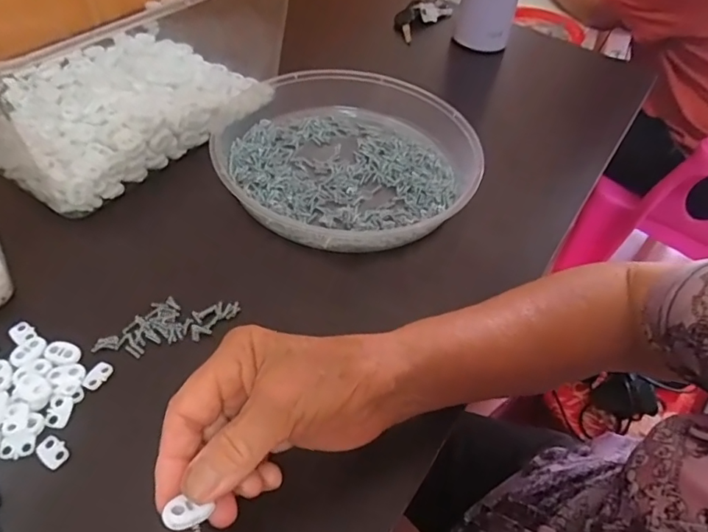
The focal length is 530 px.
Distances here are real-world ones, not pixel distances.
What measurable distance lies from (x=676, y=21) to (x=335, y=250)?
0.80 metres

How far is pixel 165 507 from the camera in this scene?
0.23 m

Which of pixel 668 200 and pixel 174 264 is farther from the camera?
pixel 668 200

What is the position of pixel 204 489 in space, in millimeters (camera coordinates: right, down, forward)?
(-67, 100, 235)

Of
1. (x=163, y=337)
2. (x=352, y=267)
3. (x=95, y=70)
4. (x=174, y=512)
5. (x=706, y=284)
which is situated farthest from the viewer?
(x=95, y=70)

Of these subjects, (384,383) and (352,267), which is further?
(352,267)

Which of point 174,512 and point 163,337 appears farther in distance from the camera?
point 163,337

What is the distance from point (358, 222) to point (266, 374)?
8.79 inches

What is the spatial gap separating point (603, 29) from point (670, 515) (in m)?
1.00

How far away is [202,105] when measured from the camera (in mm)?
483

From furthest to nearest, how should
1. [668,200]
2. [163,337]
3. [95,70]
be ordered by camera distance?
[668,200], [95,70], [163,337]

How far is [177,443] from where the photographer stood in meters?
0.24

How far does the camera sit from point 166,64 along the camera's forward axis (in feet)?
1.87

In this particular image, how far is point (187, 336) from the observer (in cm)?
36.0

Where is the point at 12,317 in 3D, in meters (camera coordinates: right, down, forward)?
(-0.233, 0.035, 0.358)

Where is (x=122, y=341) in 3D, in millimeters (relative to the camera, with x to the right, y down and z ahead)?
(-155, 51, 353)

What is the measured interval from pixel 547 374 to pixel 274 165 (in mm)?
300

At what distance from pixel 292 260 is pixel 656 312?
251 millimetres

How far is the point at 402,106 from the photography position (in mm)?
547

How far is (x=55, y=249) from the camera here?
397 mm

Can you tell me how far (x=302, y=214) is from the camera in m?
0.44

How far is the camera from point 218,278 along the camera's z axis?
1.268 ft

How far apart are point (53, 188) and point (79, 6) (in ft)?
1.20
